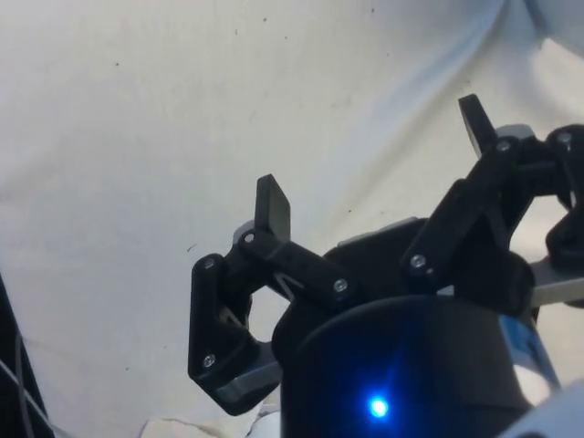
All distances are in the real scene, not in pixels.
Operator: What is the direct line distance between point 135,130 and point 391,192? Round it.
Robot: ~28 cm
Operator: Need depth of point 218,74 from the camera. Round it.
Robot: ~54 cm
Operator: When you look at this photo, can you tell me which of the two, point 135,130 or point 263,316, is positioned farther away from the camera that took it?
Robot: Point 263,316
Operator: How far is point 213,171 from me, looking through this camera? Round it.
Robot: ~59 cm
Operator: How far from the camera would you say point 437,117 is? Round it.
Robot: ~57 cm
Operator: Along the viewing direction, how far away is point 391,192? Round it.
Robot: ~62 cm
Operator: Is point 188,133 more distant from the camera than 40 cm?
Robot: Yep
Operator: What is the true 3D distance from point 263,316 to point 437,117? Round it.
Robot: ~32 cm
